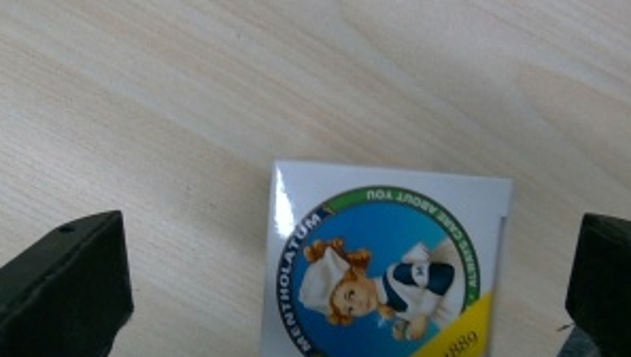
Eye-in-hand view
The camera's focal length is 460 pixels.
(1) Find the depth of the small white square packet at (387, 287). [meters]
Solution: Roughly 0.089 m from the viewpoint.
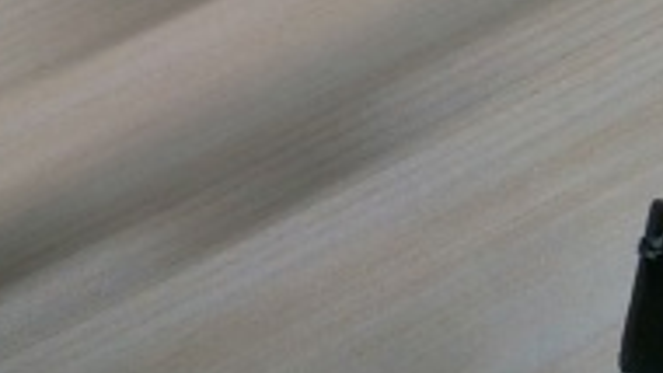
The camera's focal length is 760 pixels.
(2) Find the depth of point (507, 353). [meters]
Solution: Roughly 0.131 m from the viewpoint.
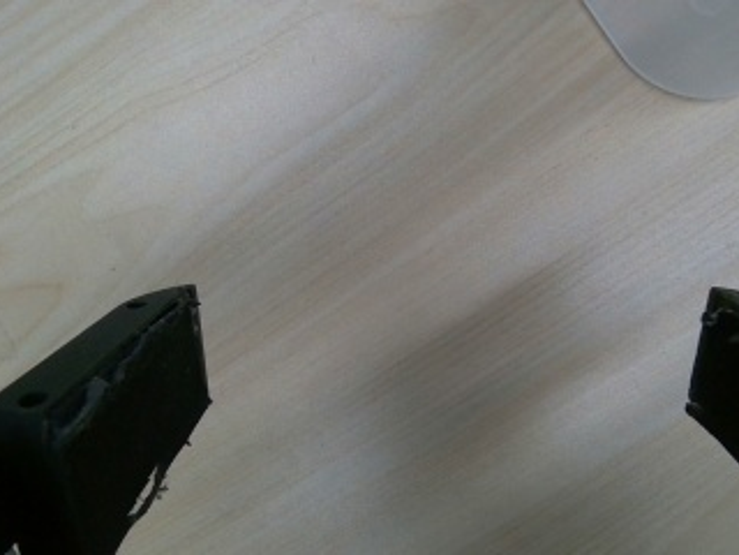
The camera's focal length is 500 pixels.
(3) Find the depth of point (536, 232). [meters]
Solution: Roughly 0.138 m from the viewpoint.
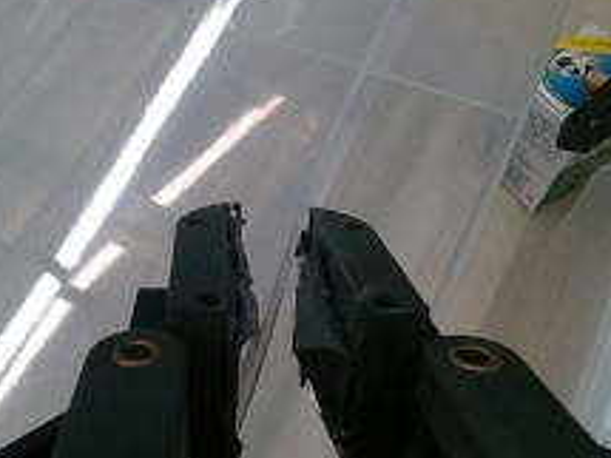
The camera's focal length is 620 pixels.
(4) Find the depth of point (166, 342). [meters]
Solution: Roughly 0.073 m from the viewpoint.
